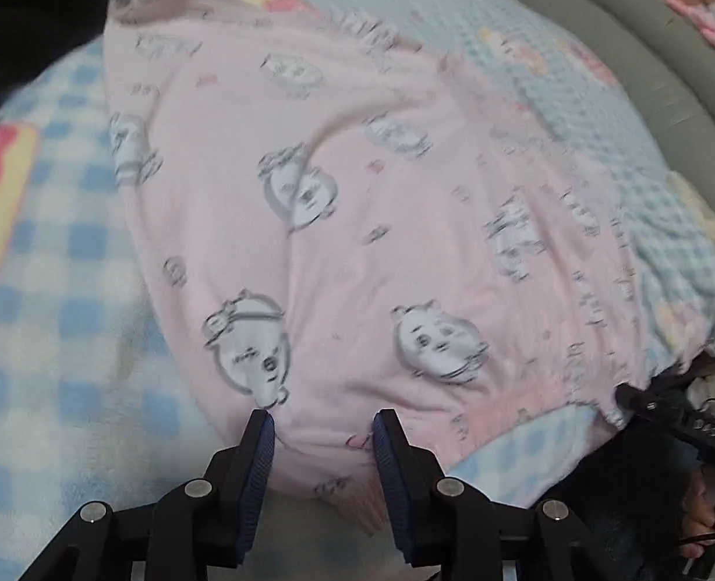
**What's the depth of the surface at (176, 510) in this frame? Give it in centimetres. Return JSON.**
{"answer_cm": 5.8}

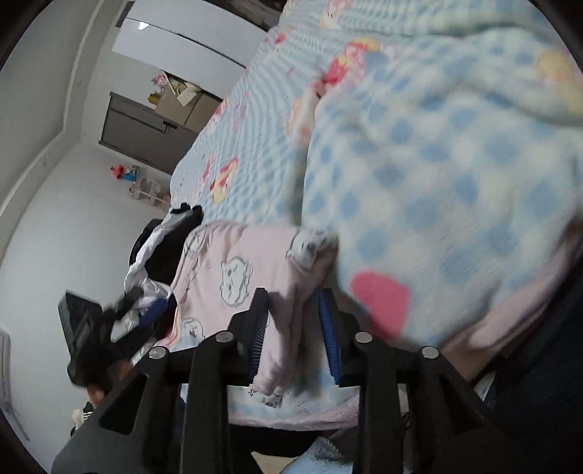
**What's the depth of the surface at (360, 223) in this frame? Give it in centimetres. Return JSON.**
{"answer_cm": 11.6}

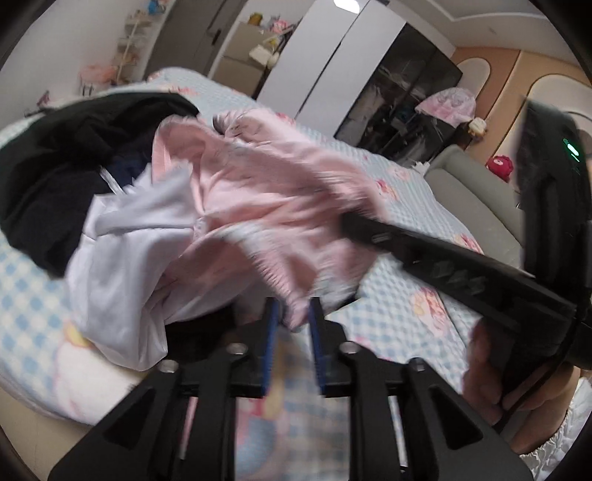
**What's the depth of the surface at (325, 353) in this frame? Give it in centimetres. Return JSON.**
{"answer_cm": 7.8}

